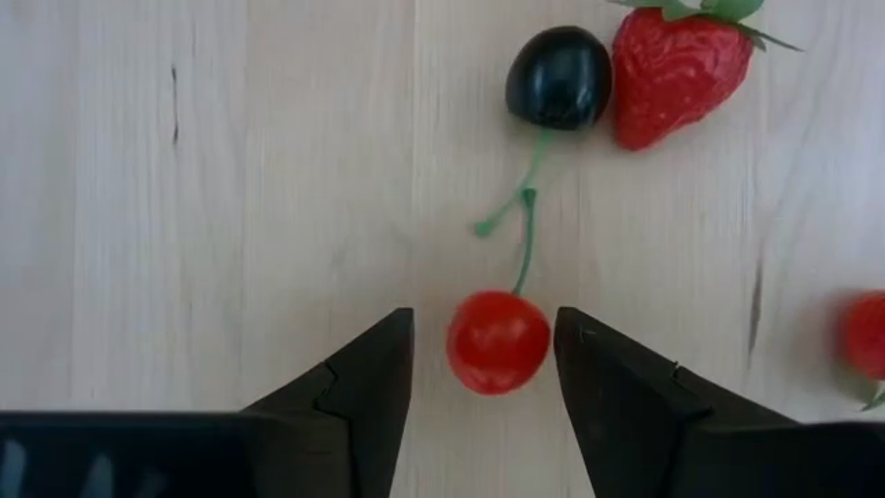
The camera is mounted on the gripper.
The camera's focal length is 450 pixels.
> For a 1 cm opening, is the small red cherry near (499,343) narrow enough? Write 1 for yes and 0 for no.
0
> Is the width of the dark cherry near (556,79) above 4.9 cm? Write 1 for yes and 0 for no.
0
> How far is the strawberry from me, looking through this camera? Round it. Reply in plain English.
It's 10 cm away.
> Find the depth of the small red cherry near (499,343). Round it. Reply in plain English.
Close to 10 cm.
